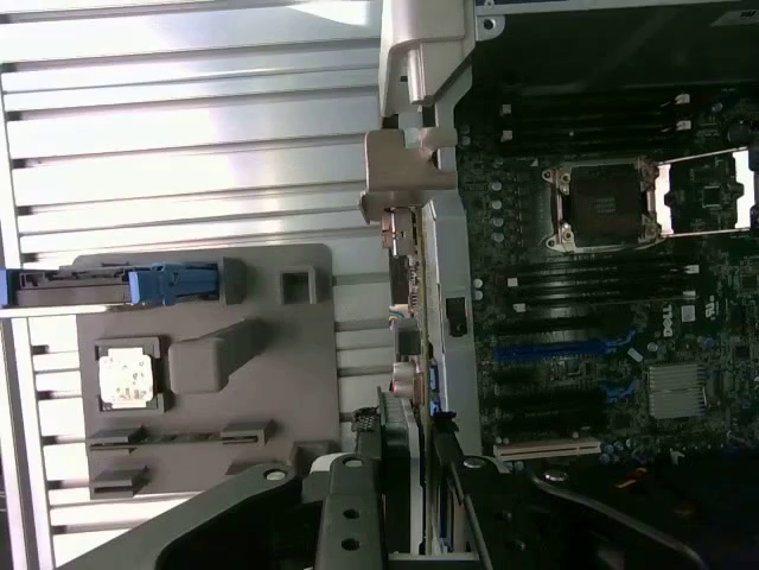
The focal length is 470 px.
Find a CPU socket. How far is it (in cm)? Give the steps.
Position in the image: (605, 210)
Edge pixels: (552, 208), (654, 203)
Span in pixels = √((654 − 552)² + (208 − 203)²) = 102 px
Actual span ≈ 8.4 cm
Distance from the camera = focal length × actual span / span in pixels = 470 × 8.4 / 102 = 38.7 cm
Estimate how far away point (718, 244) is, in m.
0.387
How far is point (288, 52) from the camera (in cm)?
39.2
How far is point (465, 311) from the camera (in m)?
0.235
